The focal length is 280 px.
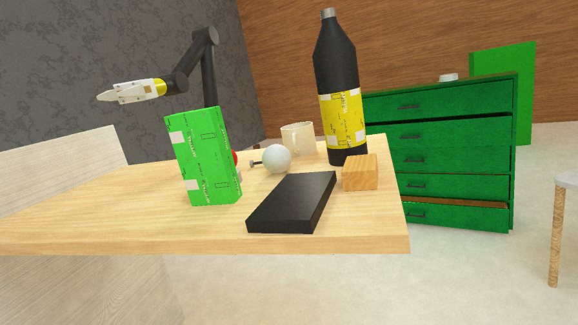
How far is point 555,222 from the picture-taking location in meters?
1.03

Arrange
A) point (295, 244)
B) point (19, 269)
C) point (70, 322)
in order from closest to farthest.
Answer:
1. point (295, 244)
2. point (19, 269)
3. point (70, 322)

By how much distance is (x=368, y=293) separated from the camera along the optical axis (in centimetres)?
125.9

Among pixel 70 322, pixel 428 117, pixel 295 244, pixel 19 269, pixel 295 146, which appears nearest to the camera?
pixel 295 244

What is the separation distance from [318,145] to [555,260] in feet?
3.42

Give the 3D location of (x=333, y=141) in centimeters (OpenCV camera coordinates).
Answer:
(9.4, -4.4, 59.8)

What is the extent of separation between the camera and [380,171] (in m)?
0.54

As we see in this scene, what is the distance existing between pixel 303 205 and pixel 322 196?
38 mm

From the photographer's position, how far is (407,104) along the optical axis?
1.49 m

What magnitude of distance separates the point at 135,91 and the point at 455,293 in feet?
4.42

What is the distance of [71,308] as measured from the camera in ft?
2.84

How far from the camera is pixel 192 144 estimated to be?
50.7 cm

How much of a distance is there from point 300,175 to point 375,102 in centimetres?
118.3

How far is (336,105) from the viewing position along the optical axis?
568 millimetres

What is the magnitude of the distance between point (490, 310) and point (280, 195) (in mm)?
1099

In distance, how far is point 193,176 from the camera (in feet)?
1.74

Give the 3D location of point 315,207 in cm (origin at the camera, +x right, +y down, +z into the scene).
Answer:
(3.7, 6.3, 40.2)

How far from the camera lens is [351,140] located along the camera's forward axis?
58.5 cm

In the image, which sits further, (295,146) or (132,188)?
(132,188)

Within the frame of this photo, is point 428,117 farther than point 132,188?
Yes

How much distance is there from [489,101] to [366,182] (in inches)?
46.77

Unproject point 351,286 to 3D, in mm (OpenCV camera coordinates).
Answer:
(292, 576, 1319)

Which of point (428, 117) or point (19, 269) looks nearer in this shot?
point (19, 269)
